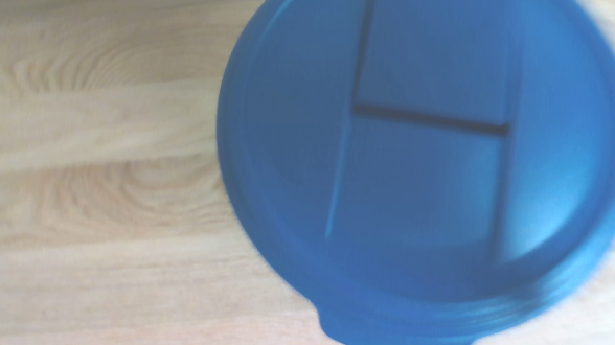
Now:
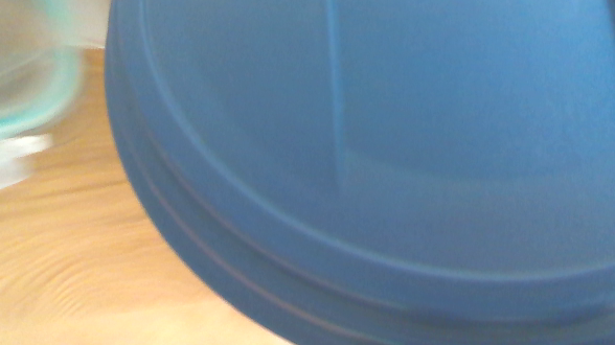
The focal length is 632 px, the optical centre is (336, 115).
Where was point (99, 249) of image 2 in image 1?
[144, 31]
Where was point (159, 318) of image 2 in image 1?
[198, 87]
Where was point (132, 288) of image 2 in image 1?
[174, 63]
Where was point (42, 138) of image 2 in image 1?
out of view
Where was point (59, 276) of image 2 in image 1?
[112, 53]
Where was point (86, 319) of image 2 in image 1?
[138, 87]
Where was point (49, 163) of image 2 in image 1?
out of view
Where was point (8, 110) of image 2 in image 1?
out of view
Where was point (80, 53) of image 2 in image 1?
out of view
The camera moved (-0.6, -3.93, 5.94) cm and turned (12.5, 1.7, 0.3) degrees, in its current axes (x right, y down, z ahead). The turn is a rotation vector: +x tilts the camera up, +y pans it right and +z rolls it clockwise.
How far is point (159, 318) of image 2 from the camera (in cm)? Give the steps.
Same point in image 1: (198, 87)
Lens distortion: small
Corrected for the turn = (198, 87) rotated by (-12.5, -1.7, -0.3) degrees = (176, 227)
Parallax in y = 227 - 318 = -91 px
Pixels from centre = 227 - 115 = 112 px
Depth = (focal length · move down - pixels from centre · move ahead) / parallax = (632 · (-3.93) - 112 · 5.94) / (-91) = (-2483.76 - 665.28) / (-91) = -3149.04 / (-91) = 34.6 cm
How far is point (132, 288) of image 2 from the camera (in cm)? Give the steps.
Same point in image 1: (174, 63)
Lens distortion: small
Corrected for the turn = (174, 63) rotated by (-12.5, -1.7, -0.3) degrees = (153, 203)
Parallax in y = 203 - 288 = -85 px
Pixels from centre = 203 - 115 = 88 px
Depth = (focal length · move down - pixels from centre · move ahead) / parallax = (632 · (-3.93) - 88 · 5.94) / (-85) = (-2483.76 - 522.72) / (-85) = -3006.48 / (-85) = 35.4 cm
